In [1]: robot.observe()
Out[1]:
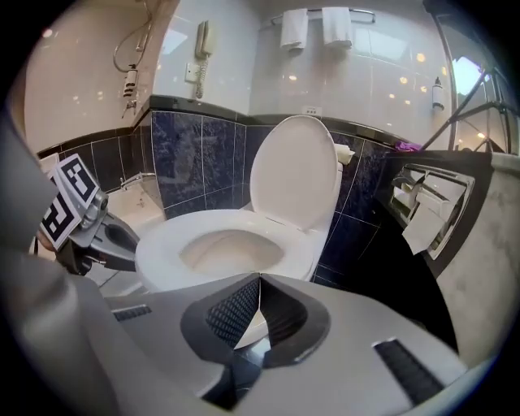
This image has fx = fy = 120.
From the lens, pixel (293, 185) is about 0.472 m away.
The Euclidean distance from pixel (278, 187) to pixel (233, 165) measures 0.418 m.
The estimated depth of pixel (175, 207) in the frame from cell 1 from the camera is 0.527 m.
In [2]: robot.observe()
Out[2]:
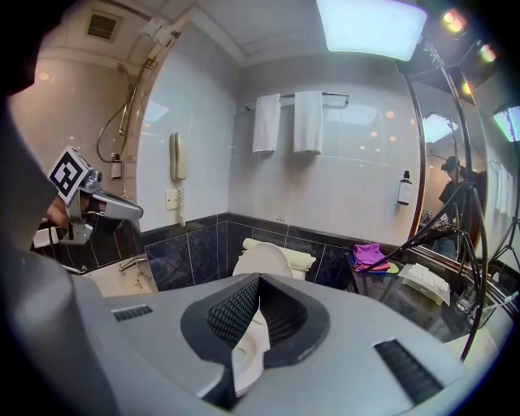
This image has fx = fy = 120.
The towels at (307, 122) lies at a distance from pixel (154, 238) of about 0.896 m.
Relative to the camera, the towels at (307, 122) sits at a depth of 0.499 m.
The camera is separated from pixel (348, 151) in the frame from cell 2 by 0.518 m.
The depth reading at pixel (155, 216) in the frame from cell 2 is 0.446 m.
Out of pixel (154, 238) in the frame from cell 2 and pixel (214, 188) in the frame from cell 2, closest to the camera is pixel (154, 238) in the frame from cell 2.
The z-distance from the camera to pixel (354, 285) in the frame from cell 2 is 0.371 m.
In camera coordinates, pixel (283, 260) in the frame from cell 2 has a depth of 0.545 m.
